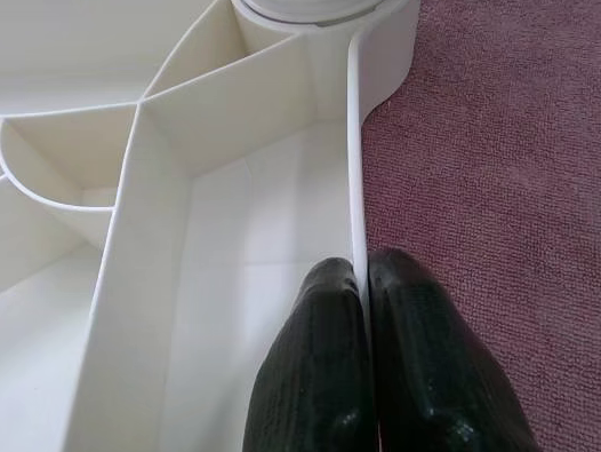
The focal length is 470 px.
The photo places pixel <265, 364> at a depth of 6.5cm.
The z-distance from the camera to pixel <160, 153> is 13.2cm.
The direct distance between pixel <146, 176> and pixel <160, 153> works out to 1.1cm.
